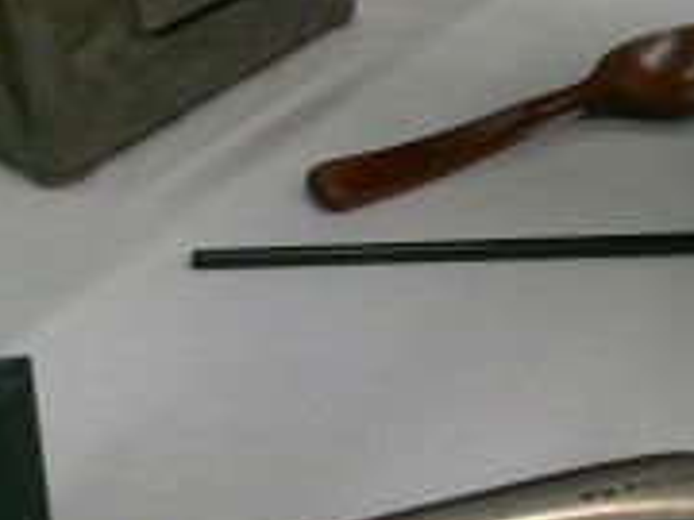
Find the distance between the spot at pixel (564, 194) and the camera. I need it in mm. Tell me briefly. Answer: 257 millimeters, roughly.
Using depth, how far is the spot at pixel (283, 398) from the spot at pixel (564, 194), in mm? Answer in a sentence. Answer: It's about 118 millimeters.
What's the depth to the spot at pixel (28, 136), in mm? Answer in a sentence. Answer: I'd say 231 millimeters.
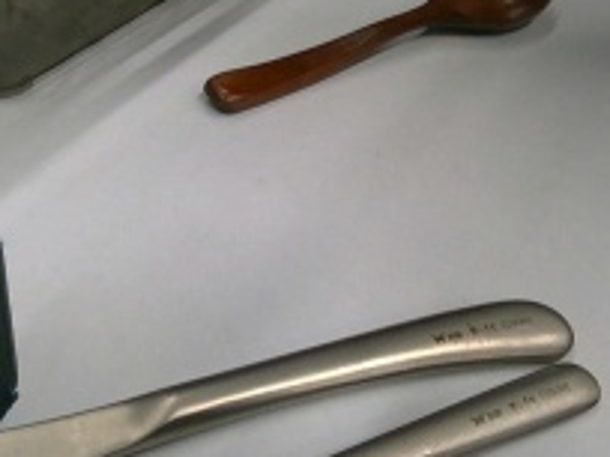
Find the distance between the spot at pixel (97, 243) and the camera. I need it in mm. Tell me briefly. Answer: 181 millimeters, roughly.
Using depth, how far is the spot at pixel (97, 243) from the spot at pixel (31, 395), in mm? Answer in a sentence. Answer: It's about 48 millimeters.
What's the depth to the spot at pixel (133, 285), in mm? Answer in a sentence. Answer: I'd say 173 millimeters.
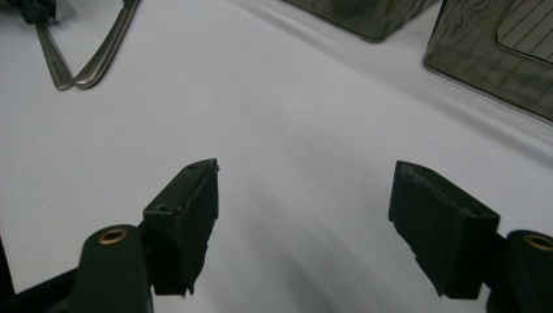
Find the distance between the spot at pixel (429, 28) and the camera. I need it in mm. Tell me briefly. Answer: 218 millimeters, roughly.
Using depth, how far is the spot at pixel (179, 222) from the spot at pixel (318, 228), in mm? Answer in a sentence. Answer: It's about 84 millimeters.
What's the depth to the spot at pixel (257, 94), in mm? Answer in a sentence. Answer: I'd say 194 millimeters.
